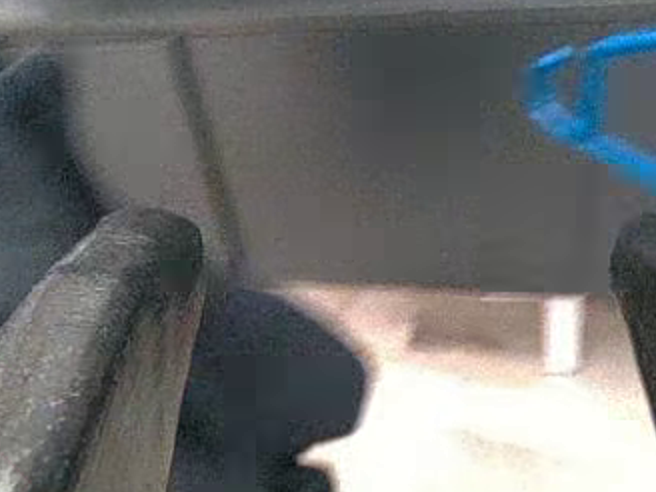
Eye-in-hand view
- Which of the two, pixel (x=459, y=243) or pixel (x=511, y=407), is further from the camera?
A) pixel (x=511, y=407)
B) pixel (x=459, y=243)
- A
- What distance is there between pixel (x=535, y=273) and pixel (x=259, y=215)?
A) 28.7 cm
B) 57.3 cm
- A
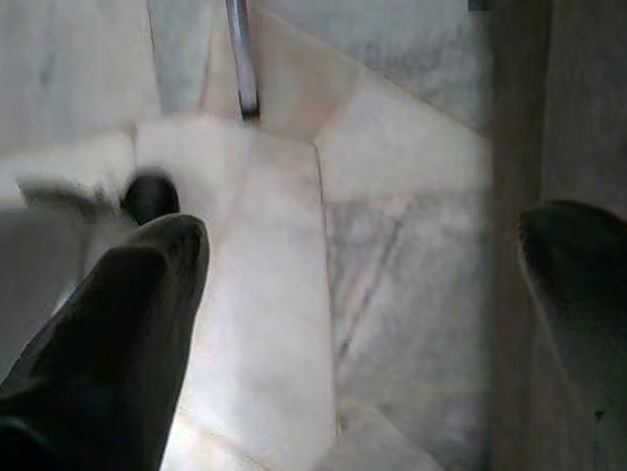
- Which of the two, the rack leg at (x=238, y=34) or pixel (x=121, y=49), is further from the camera?
A) pixel (x=121, y=49)
B) the rack leg at (x=238, y=34)
- A
- What distance is there between the rack leg at (x=238, y=34) and pixel (x=282, y=120)?
A) 15.6 cm
B) 30.5 cm
C) 8.0 cm
- A
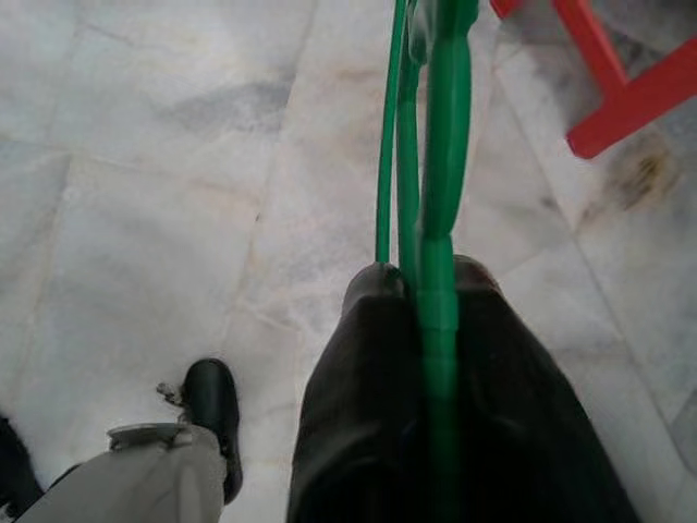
- Which of the two, pixel (x=645, y=350) or the black shoe at (x=212, y=403), is further from the camera?
A) pixel (x=645, y=350)
B) the black shoe at (x=212, y=403)
- A
- What distance is there between the black shoe at (x=212, y=403) and pixel (x=168, y=307)?
A) 14.8 cm
B) 7.0 cm
- A
